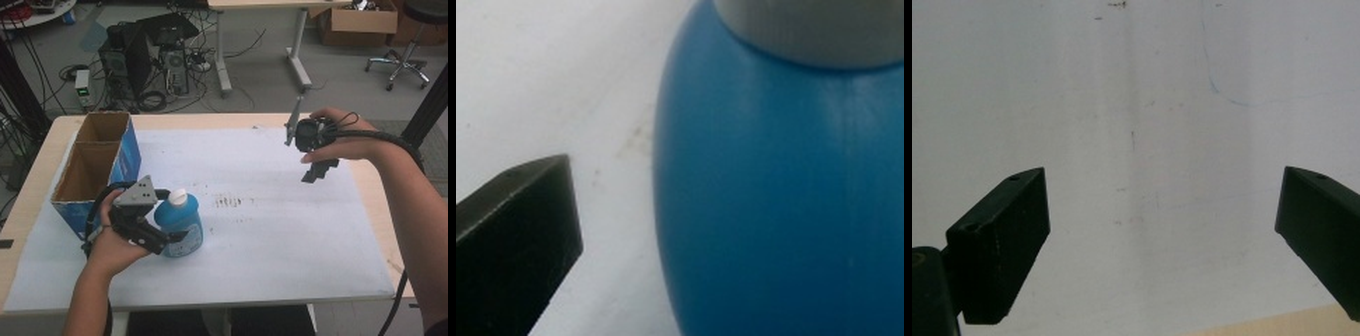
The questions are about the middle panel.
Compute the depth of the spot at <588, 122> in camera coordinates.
~29.7 cm
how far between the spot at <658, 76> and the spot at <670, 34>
~4.8 cm
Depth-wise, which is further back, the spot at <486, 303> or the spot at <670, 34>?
the spot at <670, 34>
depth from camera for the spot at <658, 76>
~31.5 cm
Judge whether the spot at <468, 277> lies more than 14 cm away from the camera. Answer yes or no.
no
